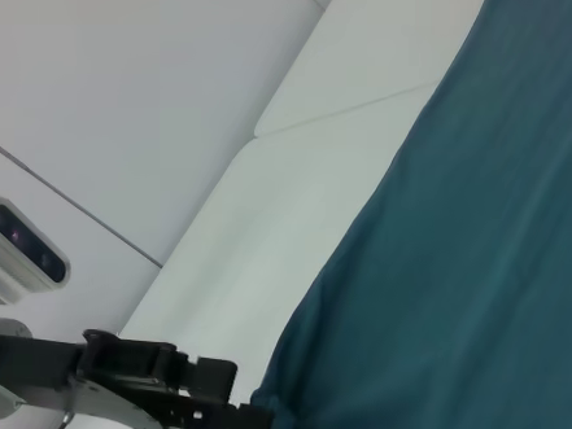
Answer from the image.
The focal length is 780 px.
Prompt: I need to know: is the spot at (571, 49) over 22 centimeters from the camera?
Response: Yep.

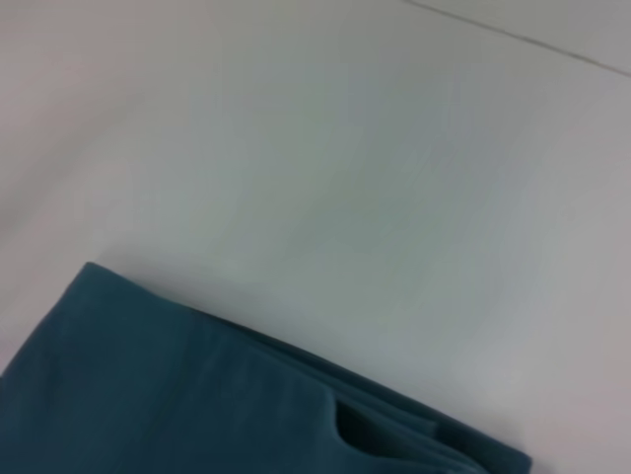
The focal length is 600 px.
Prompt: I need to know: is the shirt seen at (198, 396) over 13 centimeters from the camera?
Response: Yep.

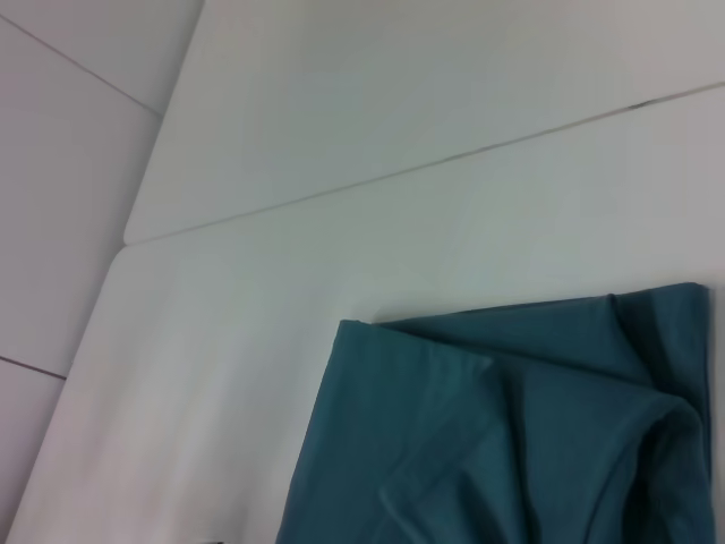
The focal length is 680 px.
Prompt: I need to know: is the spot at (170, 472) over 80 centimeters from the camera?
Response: Nope.

